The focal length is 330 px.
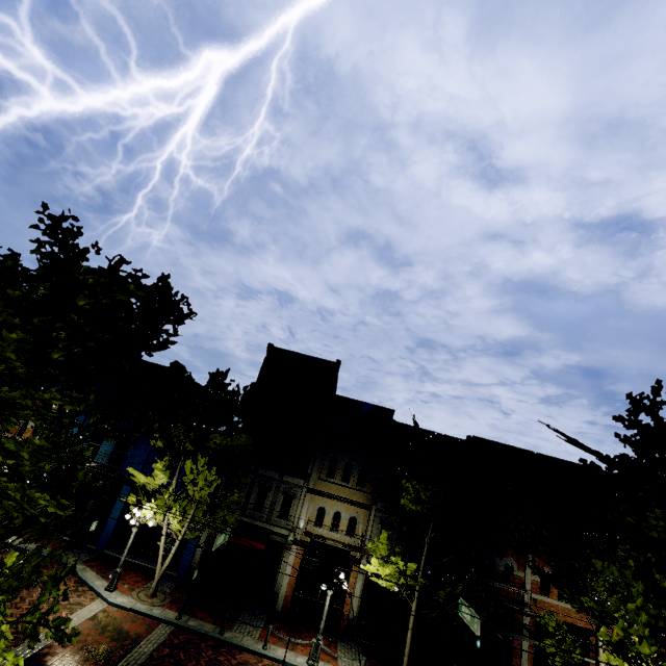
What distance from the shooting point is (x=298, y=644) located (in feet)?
50.7

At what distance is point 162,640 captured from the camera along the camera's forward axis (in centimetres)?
1327

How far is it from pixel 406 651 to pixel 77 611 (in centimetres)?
1420

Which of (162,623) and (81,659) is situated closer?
(81,659)

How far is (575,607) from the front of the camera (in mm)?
15289

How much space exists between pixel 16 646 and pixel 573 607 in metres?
22.1

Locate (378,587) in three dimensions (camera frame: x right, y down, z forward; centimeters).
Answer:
(255, 1434, 1877)

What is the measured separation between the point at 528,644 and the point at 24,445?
994 inches

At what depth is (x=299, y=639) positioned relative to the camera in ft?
52.2

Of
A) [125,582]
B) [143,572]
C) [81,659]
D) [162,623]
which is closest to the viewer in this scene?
[81,659]

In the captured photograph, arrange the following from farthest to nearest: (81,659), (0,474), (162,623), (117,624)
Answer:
1. (162,623)
2. (117,624)
3. (81,659)
4. (0,474)

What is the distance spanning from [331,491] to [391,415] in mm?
6107

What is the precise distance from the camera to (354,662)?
15250 millimetres

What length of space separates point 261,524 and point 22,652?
10.7 meters

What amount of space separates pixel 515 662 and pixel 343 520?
11.2 m

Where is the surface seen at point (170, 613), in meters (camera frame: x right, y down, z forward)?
(-7.32, 12.61, 14.98)

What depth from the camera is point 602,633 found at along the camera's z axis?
429cm

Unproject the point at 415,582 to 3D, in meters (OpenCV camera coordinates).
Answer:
(3.67, 11.06, 14.78)

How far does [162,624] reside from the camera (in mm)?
14250

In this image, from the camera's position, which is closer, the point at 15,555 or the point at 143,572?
the point at 15,555

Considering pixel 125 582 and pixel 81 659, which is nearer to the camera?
pixel 81 659

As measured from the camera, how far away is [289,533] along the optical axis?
19.5 metres

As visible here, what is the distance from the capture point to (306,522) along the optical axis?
20094 millimetres
